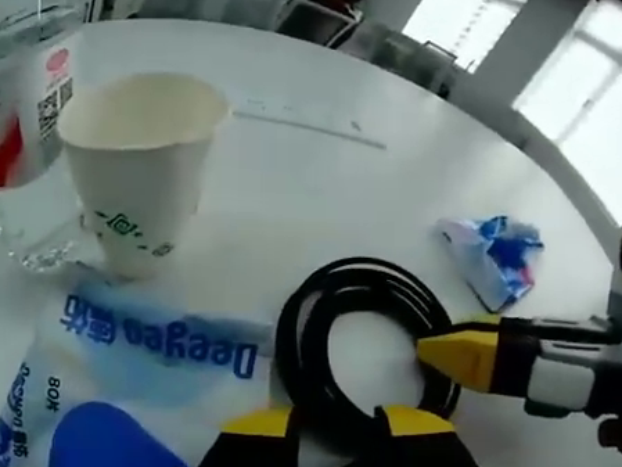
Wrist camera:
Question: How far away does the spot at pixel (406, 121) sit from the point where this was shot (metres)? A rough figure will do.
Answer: Approx. 0.47 metres

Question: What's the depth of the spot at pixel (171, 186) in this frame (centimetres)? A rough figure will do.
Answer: Approx. 11 centimetres

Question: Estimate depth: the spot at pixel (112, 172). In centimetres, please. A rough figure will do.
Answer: Approx. 8 centimetres

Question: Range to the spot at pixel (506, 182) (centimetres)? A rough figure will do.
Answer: Approx. 49 centimetres

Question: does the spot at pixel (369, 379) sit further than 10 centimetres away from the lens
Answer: Yes

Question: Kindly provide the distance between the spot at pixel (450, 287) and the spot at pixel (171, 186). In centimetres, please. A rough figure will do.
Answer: Approx. 21 centimetres

